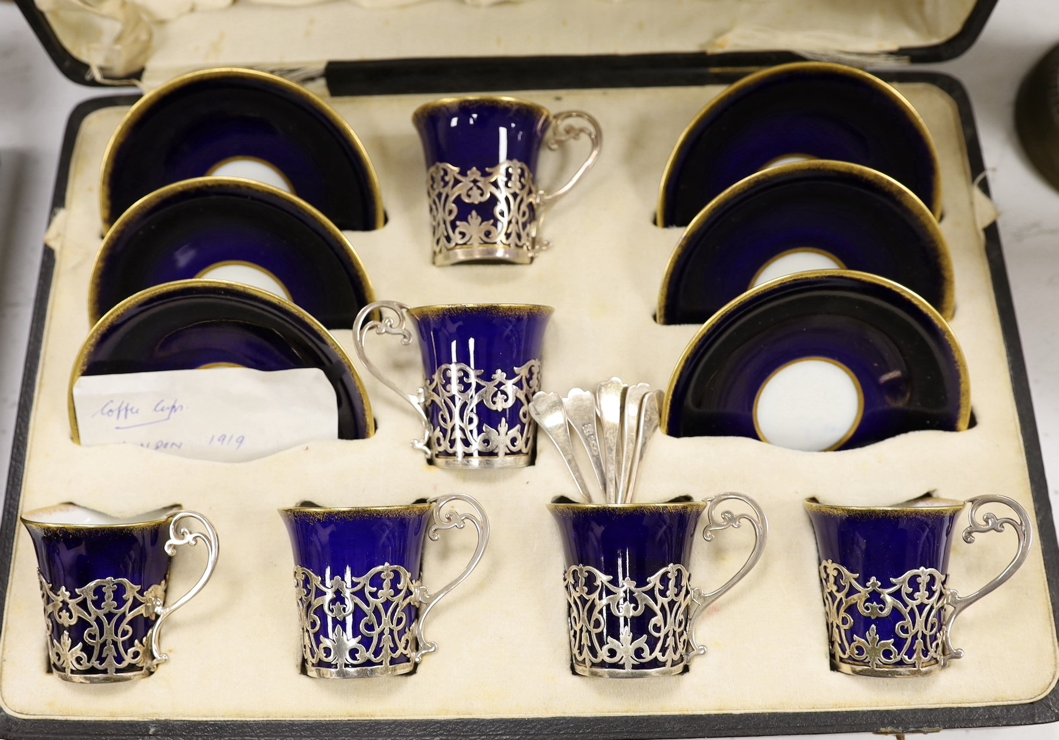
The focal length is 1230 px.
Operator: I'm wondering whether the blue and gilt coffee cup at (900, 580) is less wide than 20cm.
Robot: yes
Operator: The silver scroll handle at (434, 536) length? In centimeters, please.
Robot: 6.1cm
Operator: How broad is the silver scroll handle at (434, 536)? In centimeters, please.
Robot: 2.0cm
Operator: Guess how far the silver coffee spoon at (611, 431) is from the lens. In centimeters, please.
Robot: 44.5cm
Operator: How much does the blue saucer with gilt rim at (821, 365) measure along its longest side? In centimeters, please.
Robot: 10.8cm
